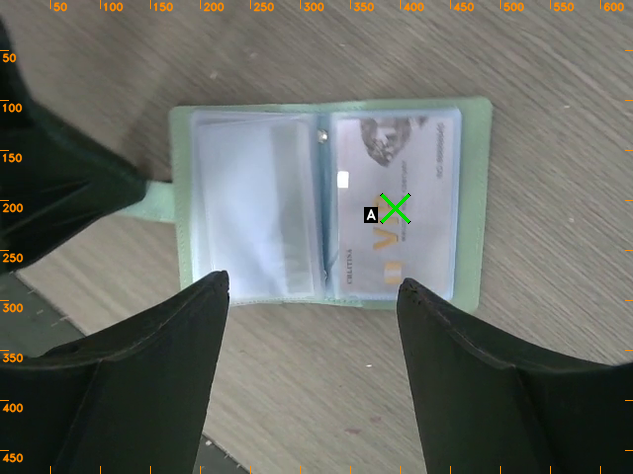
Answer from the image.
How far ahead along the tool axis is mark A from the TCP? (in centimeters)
5.3
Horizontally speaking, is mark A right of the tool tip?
yes
